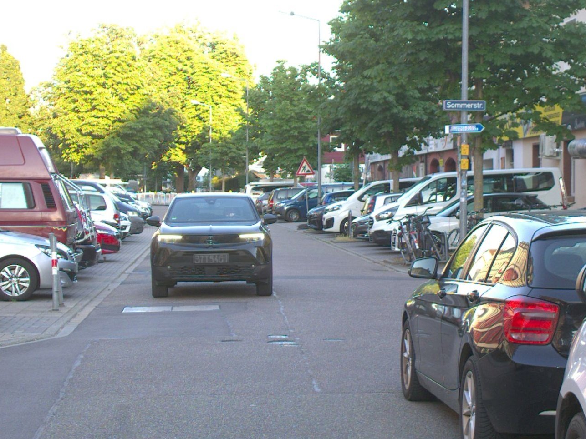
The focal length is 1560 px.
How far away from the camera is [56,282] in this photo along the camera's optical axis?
873 inches

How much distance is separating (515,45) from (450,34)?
355 centimetres

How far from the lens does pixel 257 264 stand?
22.3 meters

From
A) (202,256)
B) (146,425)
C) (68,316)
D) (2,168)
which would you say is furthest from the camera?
(2,168)

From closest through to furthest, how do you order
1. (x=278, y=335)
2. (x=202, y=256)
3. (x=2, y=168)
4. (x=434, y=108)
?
(x=278, y=335), (x=202, y=256), (x=2, y=168), (x=434, y=108)

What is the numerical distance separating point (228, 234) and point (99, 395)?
1042 centimetres

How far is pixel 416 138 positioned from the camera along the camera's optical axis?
49.3 meters

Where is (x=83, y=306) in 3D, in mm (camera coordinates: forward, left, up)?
(20932, 2828, -1168)

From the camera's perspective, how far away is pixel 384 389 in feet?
40.1

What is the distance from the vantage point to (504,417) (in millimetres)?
8307

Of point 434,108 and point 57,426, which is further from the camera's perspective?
point 434,108

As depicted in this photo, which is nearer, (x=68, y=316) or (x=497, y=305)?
(x=497, y=305)

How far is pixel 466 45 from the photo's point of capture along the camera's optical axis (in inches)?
1342

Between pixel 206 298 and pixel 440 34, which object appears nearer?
pixel 206 298

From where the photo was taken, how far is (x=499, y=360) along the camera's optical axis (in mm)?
8272

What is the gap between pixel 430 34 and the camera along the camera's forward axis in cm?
3216

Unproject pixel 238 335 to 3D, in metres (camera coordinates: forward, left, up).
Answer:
(16.63, 0.58, -1.22)

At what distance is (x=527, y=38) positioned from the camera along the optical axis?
32.3m

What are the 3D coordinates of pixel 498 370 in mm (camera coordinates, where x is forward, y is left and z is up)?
(8314, -1090, -799)

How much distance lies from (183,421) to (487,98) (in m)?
20.7

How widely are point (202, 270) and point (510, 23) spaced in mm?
12464

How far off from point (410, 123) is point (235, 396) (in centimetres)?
3730

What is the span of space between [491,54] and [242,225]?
1226 centimetres
